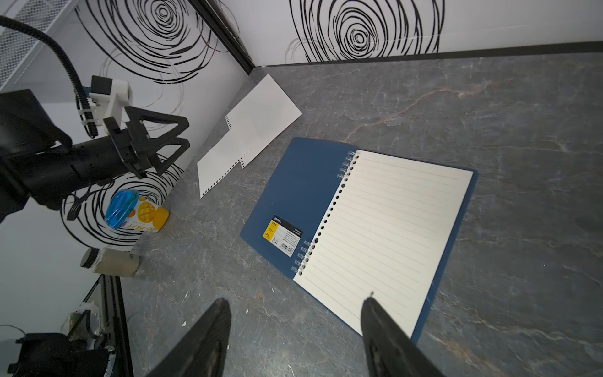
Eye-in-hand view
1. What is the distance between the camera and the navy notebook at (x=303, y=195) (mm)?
352 mm
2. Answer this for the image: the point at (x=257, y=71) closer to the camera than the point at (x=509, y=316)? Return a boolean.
false
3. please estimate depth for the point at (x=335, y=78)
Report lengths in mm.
440 mm
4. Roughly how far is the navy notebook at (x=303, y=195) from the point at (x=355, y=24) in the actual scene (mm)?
330 mm
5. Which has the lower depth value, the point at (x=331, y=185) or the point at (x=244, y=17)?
the point at (x=331, y=185)
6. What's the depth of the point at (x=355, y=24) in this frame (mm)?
408 mm
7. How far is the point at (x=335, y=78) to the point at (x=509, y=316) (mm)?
420 mm
